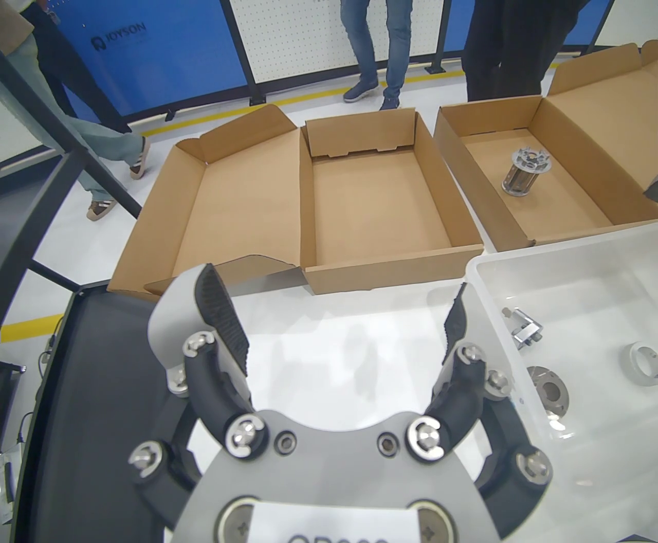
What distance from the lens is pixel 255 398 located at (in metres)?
0.28

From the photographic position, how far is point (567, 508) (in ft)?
0.64

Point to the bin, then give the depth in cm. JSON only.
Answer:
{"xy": [478, 268], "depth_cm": 24.7}

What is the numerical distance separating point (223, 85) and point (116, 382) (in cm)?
200.9

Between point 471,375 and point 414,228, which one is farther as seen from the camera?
point 414,228

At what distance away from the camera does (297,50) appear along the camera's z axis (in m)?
1.54

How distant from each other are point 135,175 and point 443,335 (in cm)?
189.1

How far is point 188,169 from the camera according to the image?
17.53 inches

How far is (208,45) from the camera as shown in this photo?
144.4 cm

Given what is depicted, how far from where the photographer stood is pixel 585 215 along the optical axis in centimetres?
35.7

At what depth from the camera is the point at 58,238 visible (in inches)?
53.20

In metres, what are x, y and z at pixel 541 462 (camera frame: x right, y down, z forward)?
(0.061, 0.052, 0.061)

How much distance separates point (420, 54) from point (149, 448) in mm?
2335

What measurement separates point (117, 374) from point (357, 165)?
0.52 metres

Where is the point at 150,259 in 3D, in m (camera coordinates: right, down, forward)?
(-0.243, -0.019, 0.342)

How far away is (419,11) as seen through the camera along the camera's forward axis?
1.40m

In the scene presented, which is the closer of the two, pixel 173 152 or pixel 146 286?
pixel 146 286

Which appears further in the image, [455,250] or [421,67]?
[421,67]
